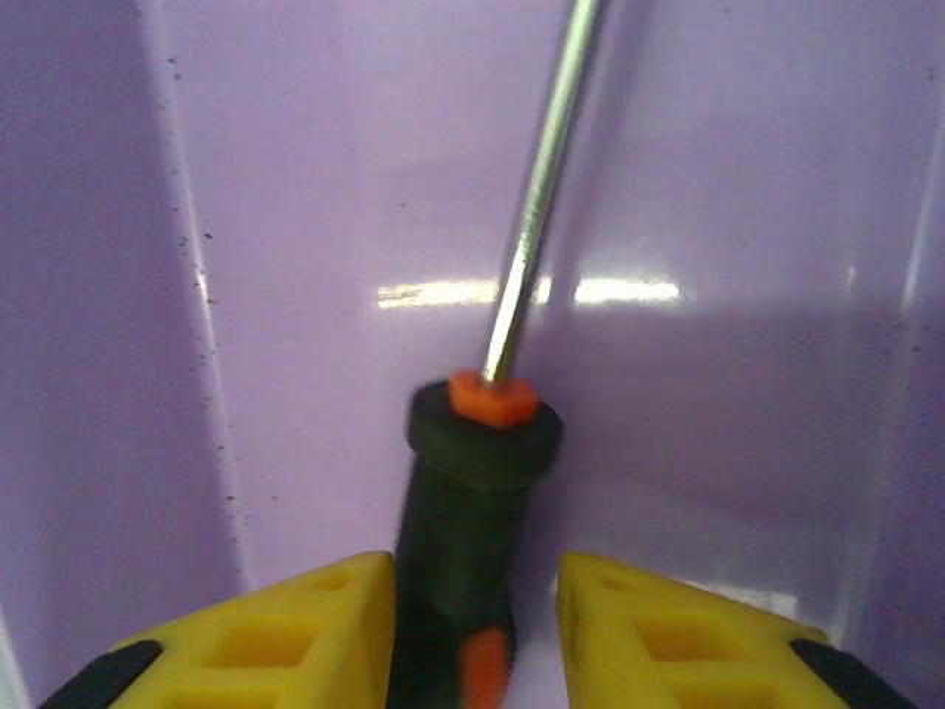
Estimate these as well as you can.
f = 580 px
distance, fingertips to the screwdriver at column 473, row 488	0.021 m
